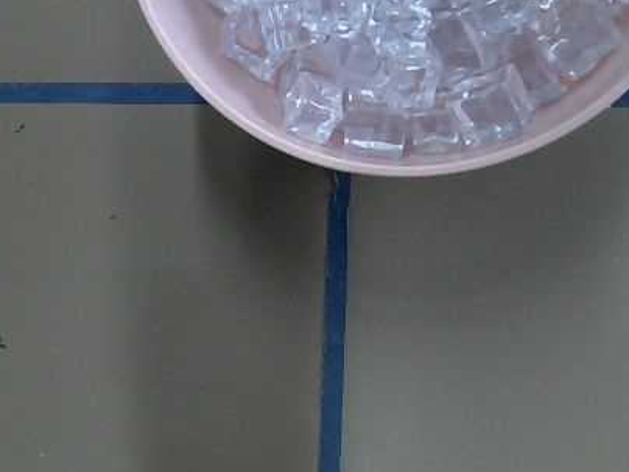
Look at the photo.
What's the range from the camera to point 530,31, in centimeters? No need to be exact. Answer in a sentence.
The range from the camera to point 530,31 is 28 cm.
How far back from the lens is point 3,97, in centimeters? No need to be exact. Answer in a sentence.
Point 3,97 is at a depth of 36 cm.
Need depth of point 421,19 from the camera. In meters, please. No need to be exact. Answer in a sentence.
Point 421,19 has a depth from the camera of 0.28 m.
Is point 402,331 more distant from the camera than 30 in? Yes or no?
No.
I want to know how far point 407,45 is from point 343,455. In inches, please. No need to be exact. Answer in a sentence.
The Euclidean distance from point 407,45 to point 343,455 measures 7 in.
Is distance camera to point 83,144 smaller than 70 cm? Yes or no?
Yes.
